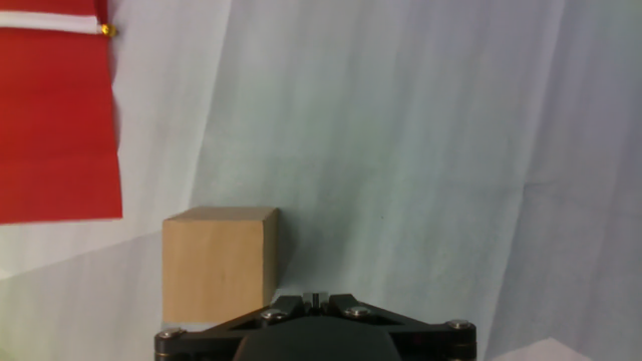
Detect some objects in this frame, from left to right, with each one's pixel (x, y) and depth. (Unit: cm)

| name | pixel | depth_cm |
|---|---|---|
| red flag | [58, 151] | 31.3 |
| wooden cube | [220, 264] | 26.0 |

